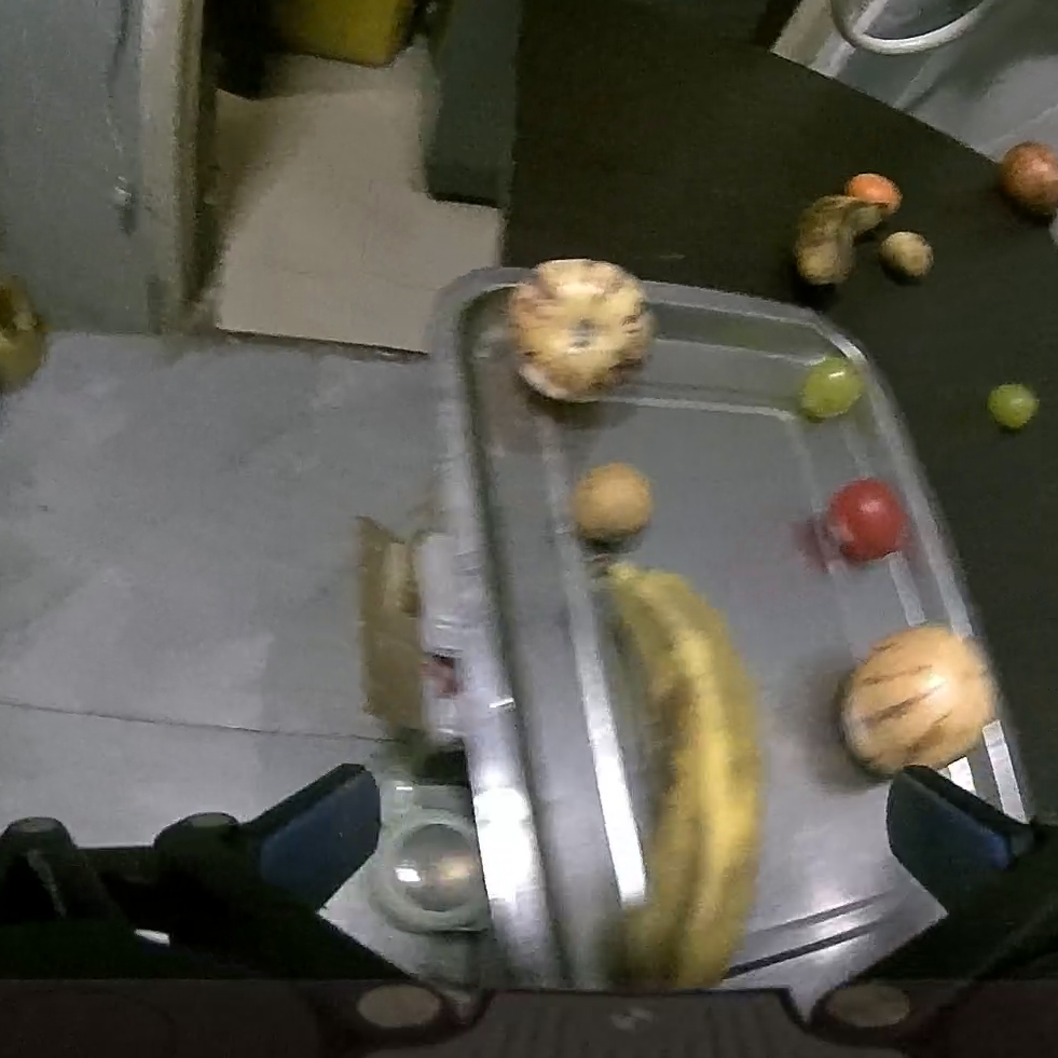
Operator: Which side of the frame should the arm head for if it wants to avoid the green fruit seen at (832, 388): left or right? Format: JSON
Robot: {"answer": "left"}
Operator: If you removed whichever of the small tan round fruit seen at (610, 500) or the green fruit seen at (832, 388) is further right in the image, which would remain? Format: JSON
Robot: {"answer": "the small tan round fruit"}
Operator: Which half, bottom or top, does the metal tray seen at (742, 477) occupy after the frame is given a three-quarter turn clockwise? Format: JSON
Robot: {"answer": "top"}
